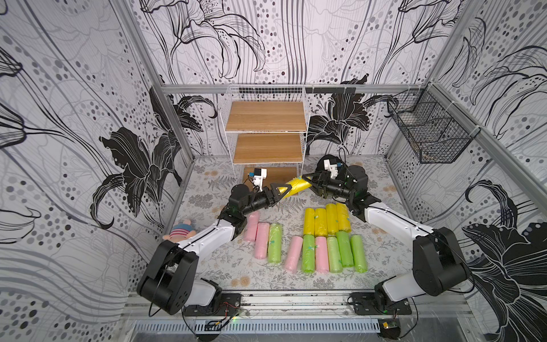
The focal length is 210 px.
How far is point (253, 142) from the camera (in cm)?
94.4
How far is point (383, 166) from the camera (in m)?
1.193
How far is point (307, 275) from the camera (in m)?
0.824
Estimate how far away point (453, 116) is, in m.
0.779
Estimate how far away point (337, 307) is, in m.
0.752
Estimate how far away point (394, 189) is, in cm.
109.2
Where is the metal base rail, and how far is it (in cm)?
(320, 312), 74.2 cm
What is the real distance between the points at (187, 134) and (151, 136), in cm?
26.7
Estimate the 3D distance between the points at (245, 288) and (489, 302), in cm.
81.9
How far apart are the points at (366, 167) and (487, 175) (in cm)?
53.7
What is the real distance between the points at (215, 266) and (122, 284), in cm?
32.1
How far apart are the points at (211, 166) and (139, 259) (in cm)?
55.4
